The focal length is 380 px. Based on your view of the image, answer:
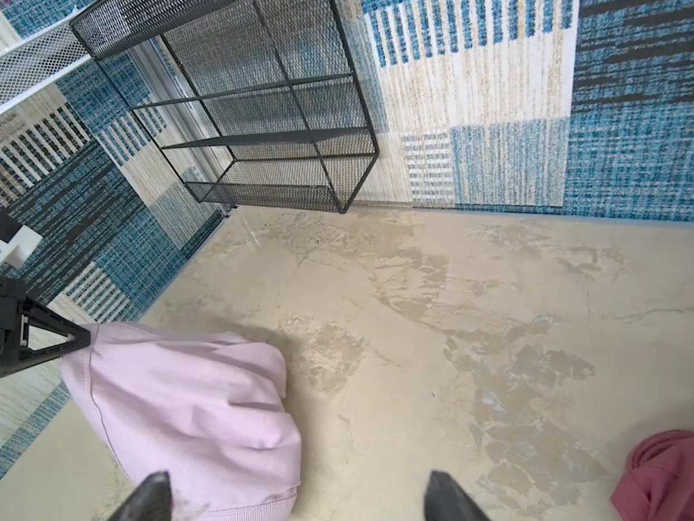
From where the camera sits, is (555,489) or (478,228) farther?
(478,228)

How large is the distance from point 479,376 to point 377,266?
200 mm

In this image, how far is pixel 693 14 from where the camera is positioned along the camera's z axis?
36.6 centimetres

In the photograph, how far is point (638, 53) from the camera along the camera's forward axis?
39.7 centimetres

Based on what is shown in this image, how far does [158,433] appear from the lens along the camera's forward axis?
12.44 inches

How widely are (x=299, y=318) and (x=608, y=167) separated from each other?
397 mm

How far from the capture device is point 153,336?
0.375m

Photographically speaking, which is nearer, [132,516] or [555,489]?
[132,516]

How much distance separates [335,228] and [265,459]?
1.237 feet

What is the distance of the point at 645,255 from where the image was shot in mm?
429

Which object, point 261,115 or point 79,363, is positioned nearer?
point 79,363

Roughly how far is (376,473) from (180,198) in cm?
64.7

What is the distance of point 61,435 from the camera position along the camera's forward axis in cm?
49.7

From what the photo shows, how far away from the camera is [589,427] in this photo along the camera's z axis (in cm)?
33.1

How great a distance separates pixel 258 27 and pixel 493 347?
491mm

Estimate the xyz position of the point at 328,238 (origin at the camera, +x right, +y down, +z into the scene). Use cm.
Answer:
(-3.5, -3.1, 62.0)

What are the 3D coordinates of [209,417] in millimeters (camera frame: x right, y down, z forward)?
(-133, 140, 338)

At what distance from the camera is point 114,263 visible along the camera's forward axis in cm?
66.1

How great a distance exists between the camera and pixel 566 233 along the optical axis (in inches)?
18.85

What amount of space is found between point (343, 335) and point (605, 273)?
28.3cm

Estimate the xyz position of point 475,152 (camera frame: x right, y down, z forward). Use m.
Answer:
(0.163, -0.130, 0.528)

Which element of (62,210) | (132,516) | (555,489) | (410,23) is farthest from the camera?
(62,210)

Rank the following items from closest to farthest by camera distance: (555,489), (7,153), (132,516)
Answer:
(132,516), (555,489), (7,153)
